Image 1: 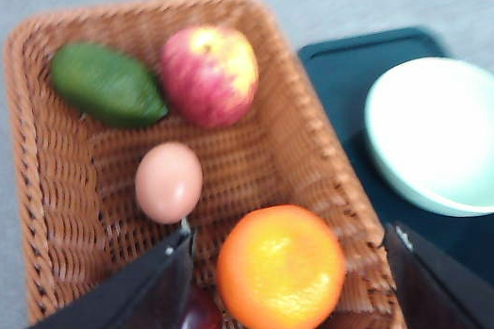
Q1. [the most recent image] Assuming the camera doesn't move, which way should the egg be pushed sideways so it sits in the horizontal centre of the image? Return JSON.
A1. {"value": "right"}

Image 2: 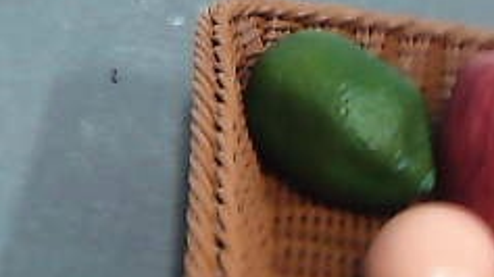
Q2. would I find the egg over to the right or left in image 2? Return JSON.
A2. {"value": "right"}

